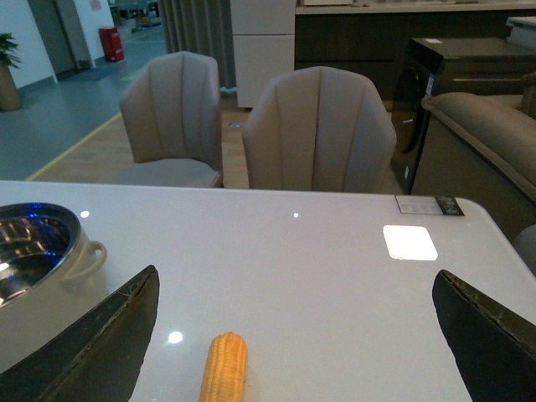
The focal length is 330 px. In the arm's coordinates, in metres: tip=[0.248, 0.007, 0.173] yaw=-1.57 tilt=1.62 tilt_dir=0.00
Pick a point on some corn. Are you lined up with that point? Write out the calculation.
Corn: pixel (224, 377)
Going straight down, the gripper lands: below the picture
Offset right in the picture ≈ -0.065 m
Offset up in the picture ≈ 0.159 m
Picture right, in the arm's axes = (cos(yaw), sin(yaw)) = (cos(-1.57), sin(-1.57)) = (0.001, -1.000)
Picture up, in the arm's axes = (-sin(yaw), cos(yaw)) = (1.000, 0.001)
Move = offset right * picture right + offset up * picture up = -0.065 * (0.001, -1.000) + 0.159 * (1.000, 0.001) = (0.159, 0.065) m
Goal = tip + move = (0.248, 0.007) + (0.159, 0.065) = (0.407, 0.072) m
Distance to move = sqrt(0.159^2 + 0.065^2) = 0.172 m
Lined up (within 0.02 m)? 0.172 >= 0.02, so no
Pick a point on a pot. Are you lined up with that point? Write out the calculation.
Pot: pixel (53, 280)
Going straight down, the gripper lands: below the picture
Offset right in the picture ≈ -0.266 m
Offset up in the picture ≈ 0.223 m
Picture right, in the arm's axes = (cos(yaw), sin(yaw)) = (cos(-1.57), sin(-1.57)) = (0.001, -1.000)
Picture up, in the arm's axes = (-sin(yaw), cos(yaw)) = (1.000, 0.001)
Move = offset right * picture right + offset up * picture up = -0.266 * (0.001, -1.000) + 0.223 * (1.000, 0.001) = (0.223, 0.266) m
Goal = tip + move = (0.248, 0.007) + (0.223, 0.266) = (0.471, 0.273) m
Distance to move = sqrt(0.223^2 + 0.266^2) = 0.347 m
Lined up (within 0.02 m)? 0.347 >= 0.02, so no
